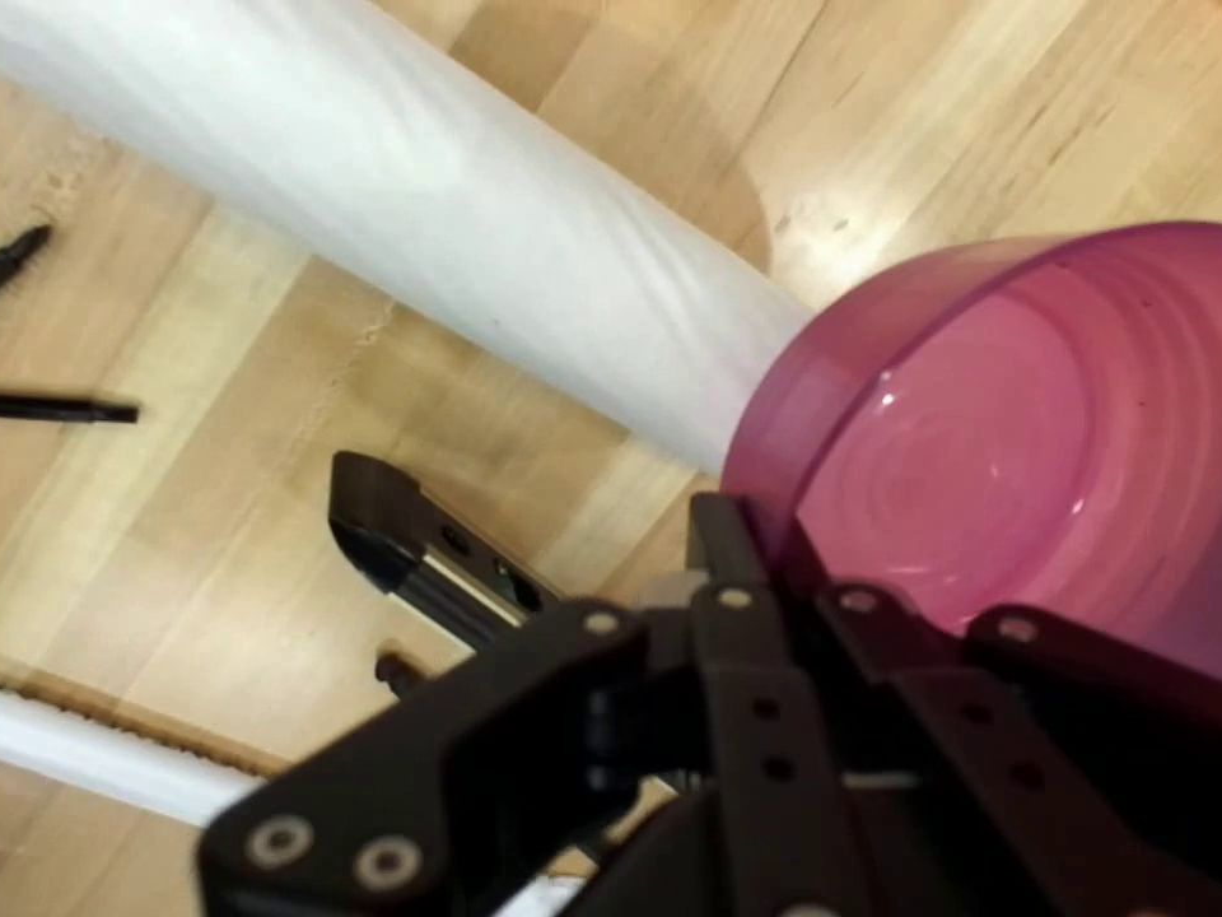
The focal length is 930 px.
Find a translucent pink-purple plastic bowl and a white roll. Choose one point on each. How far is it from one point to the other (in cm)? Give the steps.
Translucent pink-purple plastic bowl: at (1066, 424), depth ≈ 19.8 cm
White roll: at (290, 99), depth ≈ 18.5 cm
Offset in the image plane ≈ 17.3 cm
Depth offset = 19.8 - 18.5 = 1.3 cm
Distance = √(offset in the image plane² + depth offset²) = √(17.3² + 1.3²) = 17.3 cm
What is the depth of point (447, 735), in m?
0.10
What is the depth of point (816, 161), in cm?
26.2
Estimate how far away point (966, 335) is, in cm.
18.7
